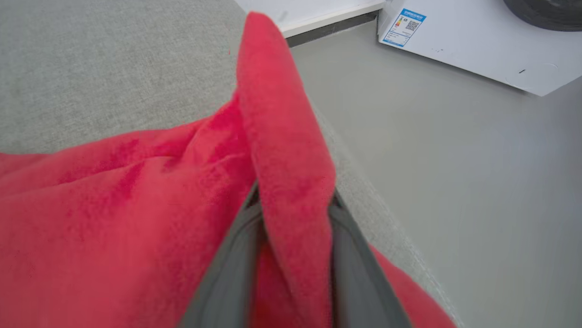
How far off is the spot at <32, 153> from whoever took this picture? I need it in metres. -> 0.122 m
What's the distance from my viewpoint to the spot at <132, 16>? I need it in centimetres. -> 18.3 cm
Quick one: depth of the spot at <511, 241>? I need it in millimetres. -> 465 mm
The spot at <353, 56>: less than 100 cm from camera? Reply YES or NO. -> YES
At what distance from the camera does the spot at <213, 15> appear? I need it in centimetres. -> 21.1 cm
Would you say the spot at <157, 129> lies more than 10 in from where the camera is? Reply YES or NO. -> NO
